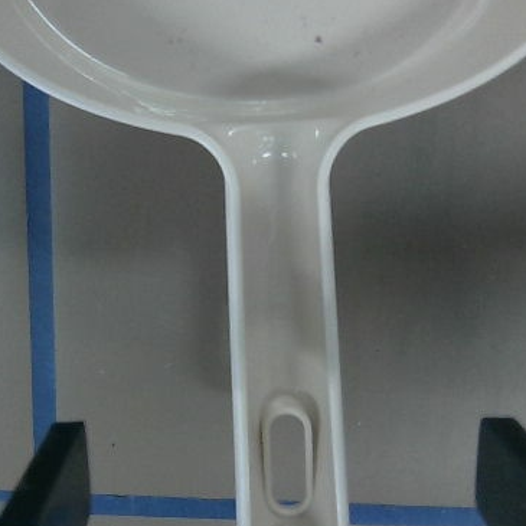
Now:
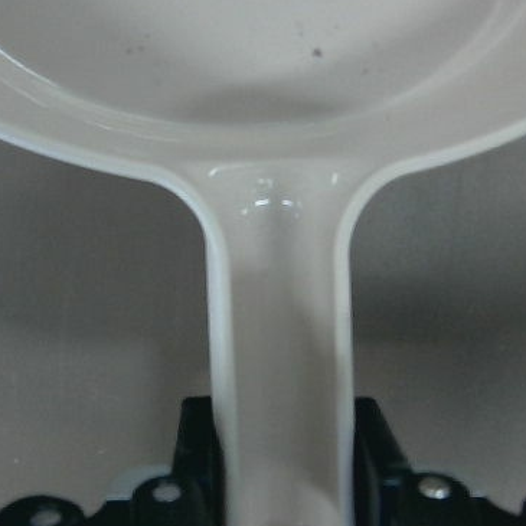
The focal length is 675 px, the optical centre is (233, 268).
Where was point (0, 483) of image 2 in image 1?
[89, 389]
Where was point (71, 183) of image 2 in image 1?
[140, 150]
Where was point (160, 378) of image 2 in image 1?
[212, 304]
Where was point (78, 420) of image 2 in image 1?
[148, 338]
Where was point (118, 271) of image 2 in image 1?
[178, 219]
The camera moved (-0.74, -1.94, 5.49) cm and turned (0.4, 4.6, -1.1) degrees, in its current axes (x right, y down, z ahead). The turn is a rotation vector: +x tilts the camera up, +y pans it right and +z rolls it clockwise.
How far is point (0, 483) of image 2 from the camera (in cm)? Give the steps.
Same point in image 1: (89, 389)
Lens distortion: small
Without the rotation = (89, 389) rotated by (-0.4, -4.6, 1.1) degrees = (29, 393)
Shift in y = 393 - 483 = -90 px
Pixels from centre = 393 - 268 = 125 px
Depth = (focal length × move down - pixels from centre × move ahead) / shift = (675 × (-1.94) - 125 × 5.49) / (-90) = (-1309.5 - 686.25) / (-90) = -1995.75 / (-90) = 22.2 cm
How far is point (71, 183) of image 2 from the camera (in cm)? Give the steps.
Same point in image 1: (140, 150)
Lens distortion: small
Without the rotation = (140, 150) rotated by (-0.4, -4.6, 1.1) degrees = (86, 151)
Shift in y = 151 - 183 = -32 px
Pixels from centre = 151 - 268 = -117 px
Depth = (focal length × move down - pixels from centre × move ahead) / shift = (675 × (-1.94) - (-117) × 5.49) / (-32) = (-1309.5 - (-642.33)) / (-32) = -667.17 / (-32) = 20.8 cm
